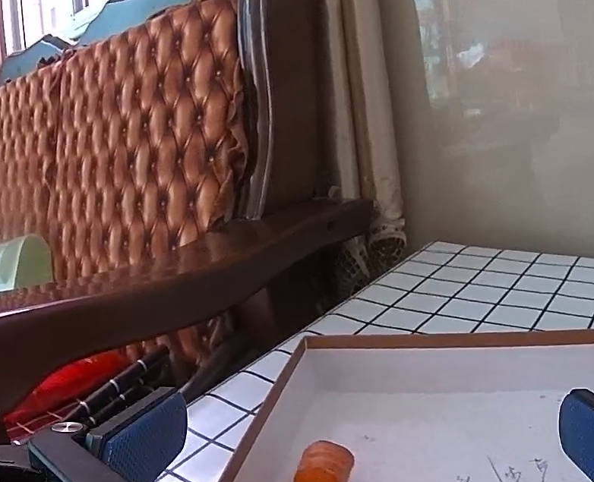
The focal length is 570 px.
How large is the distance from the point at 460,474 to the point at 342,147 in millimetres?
493

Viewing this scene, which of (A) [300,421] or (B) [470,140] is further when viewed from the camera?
(B) [470,140]

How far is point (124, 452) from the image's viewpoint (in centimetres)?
10.2

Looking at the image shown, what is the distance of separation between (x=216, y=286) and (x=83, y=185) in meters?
0.443

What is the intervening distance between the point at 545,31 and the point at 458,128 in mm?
164

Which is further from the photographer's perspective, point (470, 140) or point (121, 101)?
point (121, 101)

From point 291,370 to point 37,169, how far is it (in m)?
0.806

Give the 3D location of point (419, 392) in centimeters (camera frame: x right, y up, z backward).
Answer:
(8.2, -10.3, -36.9)

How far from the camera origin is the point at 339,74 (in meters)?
0.686

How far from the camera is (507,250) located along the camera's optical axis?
2.067ft

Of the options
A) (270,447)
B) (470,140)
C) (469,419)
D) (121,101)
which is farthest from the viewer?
(121,101)

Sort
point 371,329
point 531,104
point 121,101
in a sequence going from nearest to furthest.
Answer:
point 371,329
point 531,104
point 121,101

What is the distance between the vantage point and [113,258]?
0.768 m

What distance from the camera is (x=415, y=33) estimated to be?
669 mm

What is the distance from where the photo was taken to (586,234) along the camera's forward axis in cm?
59.6

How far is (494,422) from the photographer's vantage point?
0.325 metres

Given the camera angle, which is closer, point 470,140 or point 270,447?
point 270,447

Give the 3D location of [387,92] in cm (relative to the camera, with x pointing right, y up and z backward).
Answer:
(11.1, 18.8, -69.1)

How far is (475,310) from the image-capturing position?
0.494m

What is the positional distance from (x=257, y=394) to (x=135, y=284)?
135 millimetres

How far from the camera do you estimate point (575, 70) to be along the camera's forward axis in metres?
0.556

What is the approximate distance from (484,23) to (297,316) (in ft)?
1.330

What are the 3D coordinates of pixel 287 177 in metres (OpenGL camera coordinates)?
(-0.011, 0.072, -0.650)
